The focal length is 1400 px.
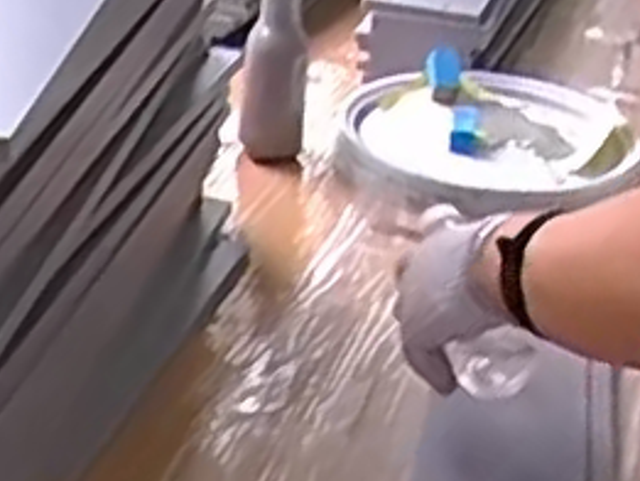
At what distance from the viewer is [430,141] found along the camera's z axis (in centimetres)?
152.4

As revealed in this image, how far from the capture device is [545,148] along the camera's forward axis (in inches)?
61.03

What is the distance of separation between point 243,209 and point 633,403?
1.706 ft

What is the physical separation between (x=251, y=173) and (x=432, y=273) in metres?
0.54

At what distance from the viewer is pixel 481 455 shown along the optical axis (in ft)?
3.29

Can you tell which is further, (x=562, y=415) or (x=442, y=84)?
(x=442, y=84)

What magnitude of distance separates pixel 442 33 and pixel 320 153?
0.992 ft

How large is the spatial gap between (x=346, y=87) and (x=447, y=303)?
0.88 m

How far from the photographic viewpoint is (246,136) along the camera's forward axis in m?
1.47

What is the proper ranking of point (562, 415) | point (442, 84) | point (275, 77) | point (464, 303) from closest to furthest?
point (464, 303) → point (562, 415) → point (275, 77) → point (442, 84)

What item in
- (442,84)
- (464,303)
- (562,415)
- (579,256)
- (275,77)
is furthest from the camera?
(442,84)

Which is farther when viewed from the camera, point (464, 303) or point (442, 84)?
point (442, 84)

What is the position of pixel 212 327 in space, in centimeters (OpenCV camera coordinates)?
(-9.7, 7.8, 125.2)

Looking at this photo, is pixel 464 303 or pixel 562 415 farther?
pixel 562 415

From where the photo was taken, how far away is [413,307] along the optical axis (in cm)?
96.6

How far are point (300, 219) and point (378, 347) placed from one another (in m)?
0.31

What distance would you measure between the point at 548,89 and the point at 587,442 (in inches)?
26.62

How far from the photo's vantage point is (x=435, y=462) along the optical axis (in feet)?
3.21

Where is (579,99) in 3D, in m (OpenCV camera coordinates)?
(0.302, -0.165, 1.671)

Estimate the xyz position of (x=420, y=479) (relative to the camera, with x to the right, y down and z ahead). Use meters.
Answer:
(0.067, 0.162, 0.958)

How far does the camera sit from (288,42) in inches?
57.13

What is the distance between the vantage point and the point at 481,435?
1033mm

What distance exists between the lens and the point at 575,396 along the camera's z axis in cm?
106.7
